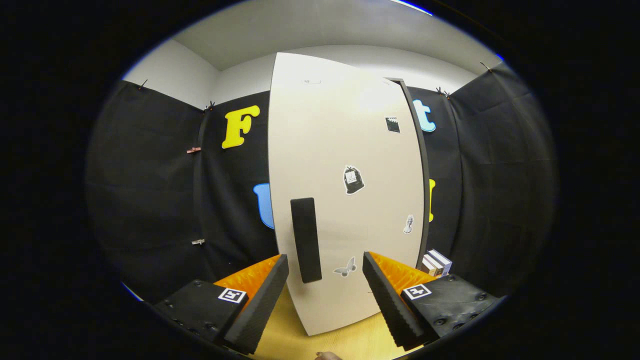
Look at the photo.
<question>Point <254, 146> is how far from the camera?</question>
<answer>0.858 m</answer>
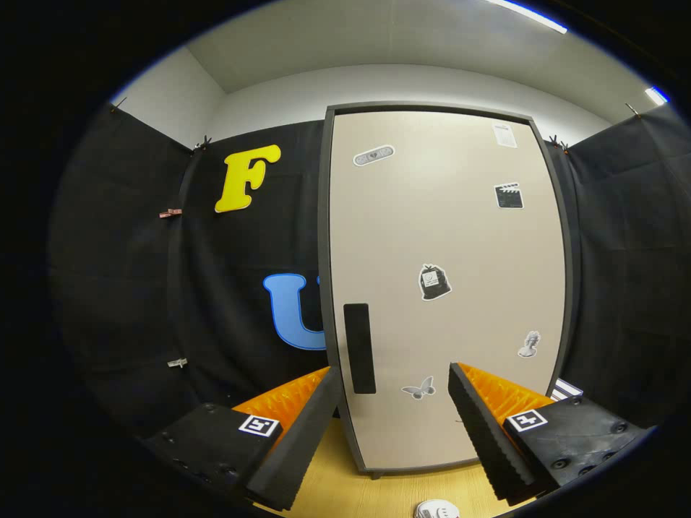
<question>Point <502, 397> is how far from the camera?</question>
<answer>0.075 m</answer>
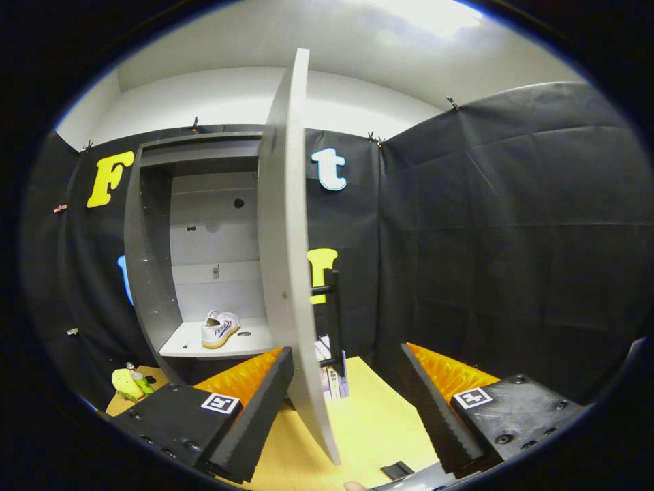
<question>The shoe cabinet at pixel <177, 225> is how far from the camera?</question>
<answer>0.677 m</answer>
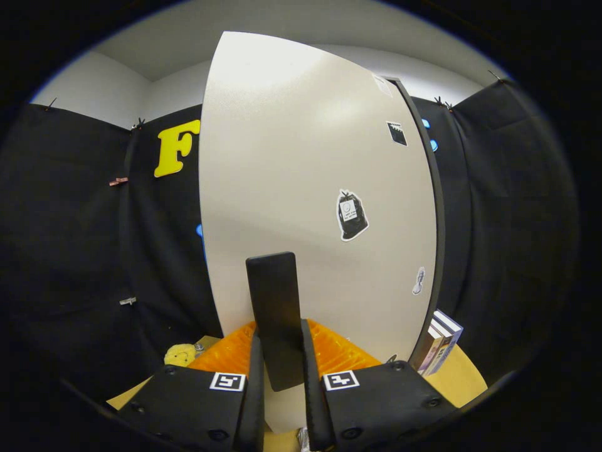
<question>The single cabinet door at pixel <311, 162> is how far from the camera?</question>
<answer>0.140 m</answer>
